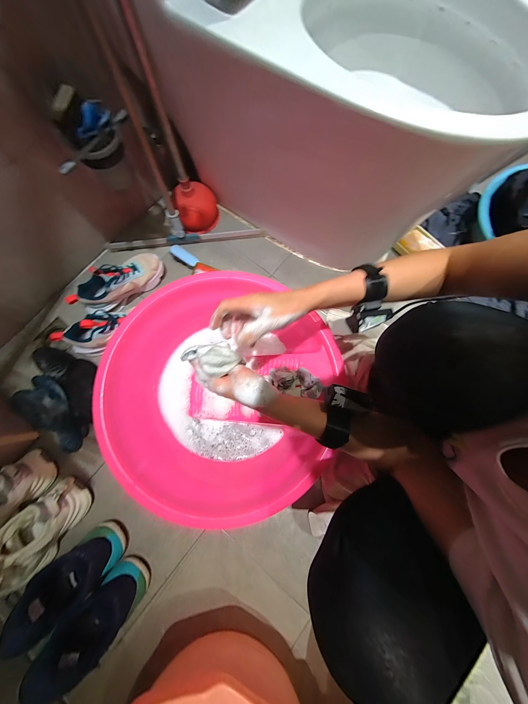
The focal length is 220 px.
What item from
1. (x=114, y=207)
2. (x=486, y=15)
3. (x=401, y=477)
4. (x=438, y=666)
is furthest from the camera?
(x=114, y=207)

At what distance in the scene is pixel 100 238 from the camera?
652 mm

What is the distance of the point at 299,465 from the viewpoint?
0.458 metres

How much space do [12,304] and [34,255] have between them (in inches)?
5.49

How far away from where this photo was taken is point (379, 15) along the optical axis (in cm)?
41.0

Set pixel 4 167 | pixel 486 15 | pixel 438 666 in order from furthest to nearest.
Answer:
1. pixel 4 167
2. pixel 486 15
3. pixel 438 666

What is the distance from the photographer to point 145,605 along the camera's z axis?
504 mm

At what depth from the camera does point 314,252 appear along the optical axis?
0.674 meters

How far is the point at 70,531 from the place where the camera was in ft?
1.741

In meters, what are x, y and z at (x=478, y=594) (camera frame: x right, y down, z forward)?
(0.168, 0.190, 0.174)

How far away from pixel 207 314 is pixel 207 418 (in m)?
0.261

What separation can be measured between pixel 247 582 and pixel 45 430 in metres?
0.637

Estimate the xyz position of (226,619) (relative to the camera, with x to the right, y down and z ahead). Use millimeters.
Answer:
(-84, 608, 505)

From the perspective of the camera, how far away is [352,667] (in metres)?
0.177

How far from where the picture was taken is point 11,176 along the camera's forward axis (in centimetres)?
44.6

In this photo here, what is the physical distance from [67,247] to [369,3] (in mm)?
834

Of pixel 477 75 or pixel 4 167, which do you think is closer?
pixel 477 75

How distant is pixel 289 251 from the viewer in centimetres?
68.7

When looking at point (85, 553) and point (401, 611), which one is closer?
point (401, 611)

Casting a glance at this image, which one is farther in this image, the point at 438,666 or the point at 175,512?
the point at 175,512

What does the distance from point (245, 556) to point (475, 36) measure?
109.9 cm

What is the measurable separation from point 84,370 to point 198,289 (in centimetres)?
43.0

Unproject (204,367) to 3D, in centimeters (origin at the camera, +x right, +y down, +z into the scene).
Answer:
(-8.5, 2.2, 31.3)
